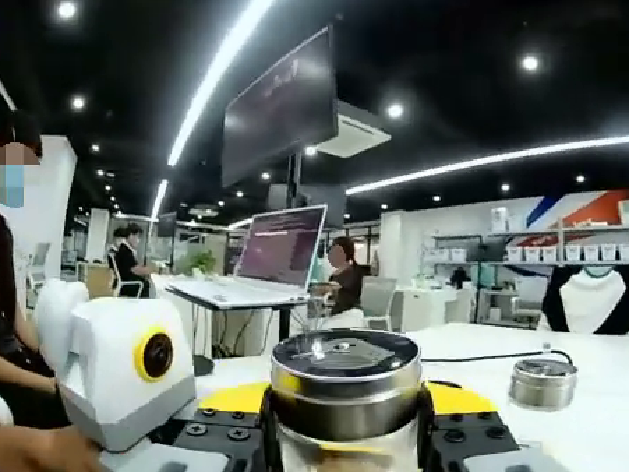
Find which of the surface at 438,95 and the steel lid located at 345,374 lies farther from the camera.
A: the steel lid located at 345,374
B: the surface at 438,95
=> B
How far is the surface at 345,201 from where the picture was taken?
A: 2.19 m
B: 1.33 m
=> A
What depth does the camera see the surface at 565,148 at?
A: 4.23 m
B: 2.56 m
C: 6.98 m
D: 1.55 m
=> B
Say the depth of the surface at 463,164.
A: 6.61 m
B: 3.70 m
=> B
